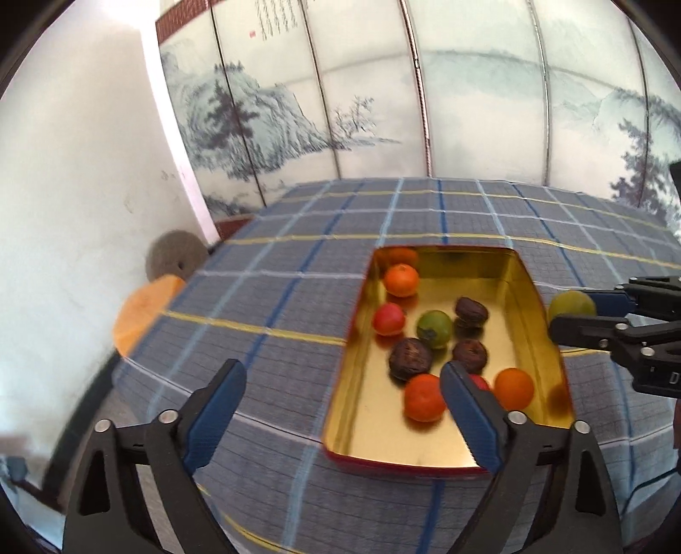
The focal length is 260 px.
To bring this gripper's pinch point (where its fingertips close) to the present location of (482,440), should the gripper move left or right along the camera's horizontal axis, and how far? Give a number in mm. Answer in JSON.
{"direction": "right", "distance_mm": 49}

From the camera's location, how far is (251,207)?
1497 mm

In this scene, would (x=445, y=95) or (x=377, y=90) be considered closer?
(x=445, y=95)

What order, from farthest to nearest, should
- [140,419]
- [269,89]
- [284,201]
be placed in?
[269,89] > [284,201] > [140,419]

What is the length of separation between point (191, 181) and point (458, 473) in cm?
190.6

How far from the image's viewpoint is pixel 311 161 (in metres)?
1.209

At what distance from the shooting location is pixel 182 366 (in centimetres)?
27.3

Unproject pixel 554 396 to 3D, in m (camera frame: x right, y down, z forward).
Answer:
(0.168, 0.086, 0.141)

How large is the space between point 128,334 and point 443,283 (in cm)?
86.5

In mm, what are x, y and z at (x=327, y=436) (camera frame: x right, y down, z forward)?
(-9, 95, 150)

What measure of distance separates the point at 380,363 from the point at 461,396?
15.0 cm

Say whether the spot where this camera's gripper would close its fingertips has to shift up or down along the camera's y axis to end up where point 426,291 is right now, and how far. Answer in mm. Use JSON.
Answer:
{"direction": "up", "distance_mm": 31}

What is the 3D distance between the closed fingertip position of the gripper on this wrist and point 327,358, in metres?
0.131

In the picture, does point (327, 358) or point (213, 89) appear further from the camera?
point (213, 89)

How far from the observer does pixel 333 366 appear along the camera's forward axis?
246 mm

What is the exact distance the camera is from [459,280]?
0.302m

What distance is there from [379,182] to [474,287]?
47.0 centimetres

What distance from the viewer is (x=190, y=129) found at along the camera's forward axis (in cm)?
119.4

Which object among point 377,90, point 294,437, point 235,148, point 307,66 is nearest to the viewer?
point 294,437

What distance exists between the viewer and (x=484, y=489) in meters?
0.127

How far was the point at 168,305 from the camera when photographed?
0.387 m

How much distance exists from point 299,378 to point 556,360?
0.232 meters

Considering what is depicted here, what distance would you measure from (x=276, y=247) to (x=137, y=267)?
132.1 cm

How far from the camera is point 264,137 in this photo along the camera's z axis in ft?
3.854

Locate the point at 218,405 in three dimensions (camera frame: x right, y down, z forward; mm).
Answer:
(-42, 40, 76)

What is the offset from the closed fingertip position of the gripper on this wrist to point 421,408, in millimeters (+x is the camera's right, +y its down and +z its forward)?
(59, 54, 41)

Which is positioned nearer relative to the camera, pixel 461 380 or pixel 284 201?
pixel 461 380
